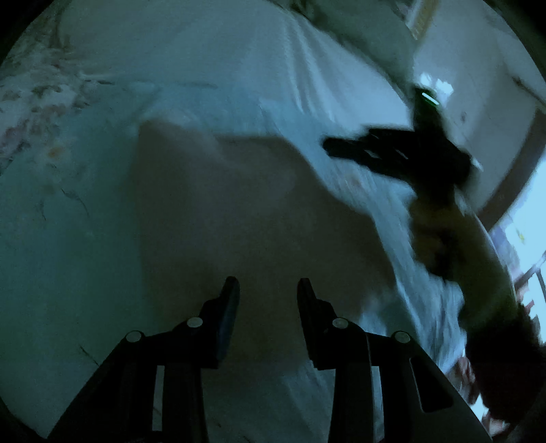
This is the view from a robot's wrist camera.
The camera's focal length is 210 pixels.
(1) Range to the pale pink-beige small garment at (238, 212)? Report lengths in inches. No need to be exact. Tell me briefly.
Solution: Roughly 7 inches from the viewpoint.
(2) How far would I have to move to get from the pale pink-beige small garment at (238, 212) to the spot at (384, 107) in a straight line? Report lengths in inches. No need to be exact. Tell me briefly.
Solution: Straight line: 30 inches.
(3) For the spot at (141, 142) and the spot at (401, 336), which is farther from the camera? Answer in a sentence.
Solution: My answer is the spot at (141, 142).
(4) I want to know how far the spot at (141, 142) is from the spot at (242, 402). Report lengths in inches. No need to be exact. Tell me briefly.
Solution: roughly 12 inches
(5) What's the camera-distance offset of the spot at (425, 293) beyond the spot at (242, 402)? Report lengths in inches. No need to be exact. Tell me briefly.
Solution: About 5 inches.
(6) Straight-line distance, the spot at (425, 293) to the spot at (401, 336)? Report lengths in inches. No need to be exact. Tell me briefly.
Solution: approx 11 inches
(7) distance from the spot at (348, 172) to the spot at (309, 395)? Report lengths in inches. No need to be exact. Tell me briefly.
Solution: roughly 17 inches
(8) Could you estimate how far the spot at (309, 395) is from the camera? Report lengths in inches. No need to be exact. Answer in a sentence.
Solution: Its depth is about 5 inches.
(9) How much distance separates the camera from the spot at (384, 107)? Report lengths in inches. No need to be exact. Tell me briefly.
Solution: Looks like 24 inches.
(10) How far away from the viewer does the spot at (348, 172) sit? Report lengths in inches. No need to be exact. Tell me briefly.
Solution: Approximately 17 inches.
